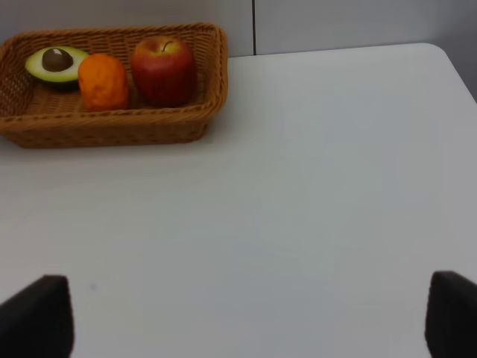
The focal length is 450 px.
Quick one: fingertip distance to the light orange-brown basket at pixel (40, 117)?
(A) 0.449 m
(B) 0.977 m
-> A
